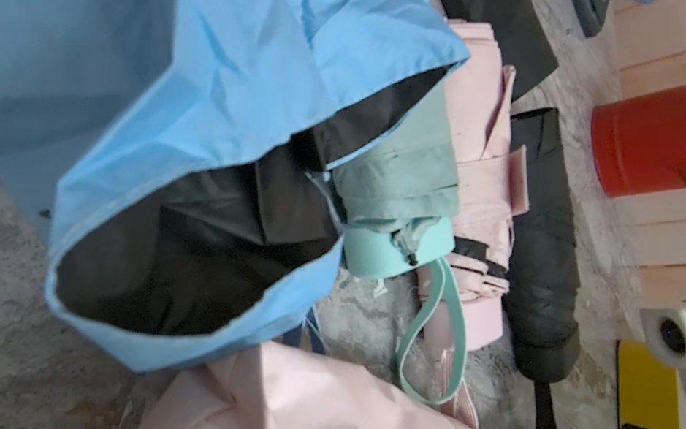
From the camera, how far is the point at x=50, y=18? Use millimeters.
78 mm
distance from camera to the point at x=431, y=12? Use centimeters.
18.4 cm
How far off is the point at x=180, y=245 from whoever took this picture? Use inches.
3.8 in
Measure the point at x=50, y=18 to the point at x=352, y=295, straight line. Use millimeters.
185 mm
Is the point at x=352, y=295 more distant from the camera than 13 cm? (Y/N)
Y
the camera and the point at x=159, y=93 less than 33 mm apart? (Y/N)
N
